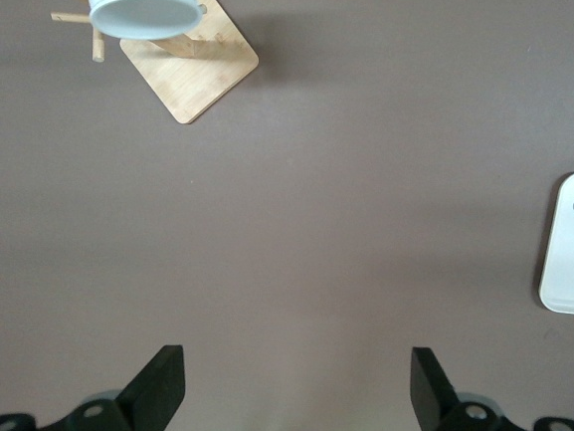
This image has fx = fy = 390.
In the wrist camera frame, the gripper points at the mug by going up.
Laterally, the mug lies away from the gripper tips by 0.14 meters to the left.
